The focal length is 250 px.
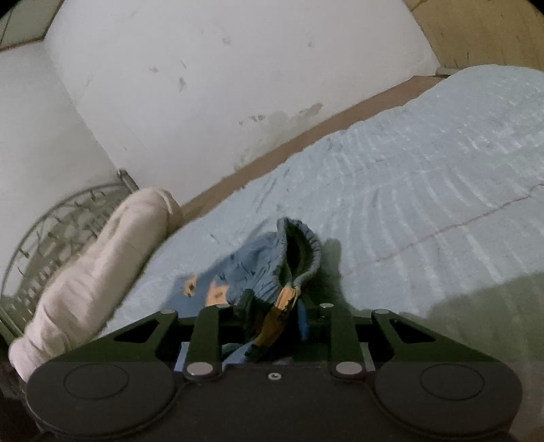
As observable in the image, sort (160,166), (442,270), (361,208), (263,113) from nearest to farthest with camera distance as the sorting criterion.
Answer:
(442,270) < (361,208) < (263,113) < (160,166)

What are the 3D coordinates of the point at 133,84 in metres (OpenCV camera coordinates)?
(-0.994, -1.055, 1.362)

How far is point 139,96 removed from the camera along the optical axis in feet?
4.630

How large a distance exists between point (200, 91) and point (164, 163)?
614 millimetres

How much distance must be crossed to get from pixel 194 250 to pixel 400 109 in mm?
556

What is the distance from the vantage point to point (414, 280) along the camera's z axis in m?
0.146

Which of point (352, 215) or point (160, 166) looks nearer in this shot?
point (352, 215)

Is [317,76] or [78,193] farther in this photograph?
[78,193]

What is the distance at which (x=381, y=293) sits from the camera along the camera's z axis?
0.159 m

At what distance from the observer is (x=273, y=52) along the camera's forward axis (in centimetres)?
113.0

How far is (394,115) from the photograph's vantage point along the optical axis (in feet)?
1.464

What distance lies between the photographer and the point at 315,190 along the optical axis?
0.396m

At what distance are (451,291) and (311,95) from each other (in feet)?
4.498

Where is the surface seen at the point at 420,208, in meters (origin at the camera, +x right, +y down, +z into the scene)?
(0.132, -0.023, 0.202)

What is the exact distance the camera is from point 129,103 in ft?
4.784

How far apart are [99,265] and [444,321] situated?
824 millimetres

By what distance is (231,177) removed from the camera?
1.518m
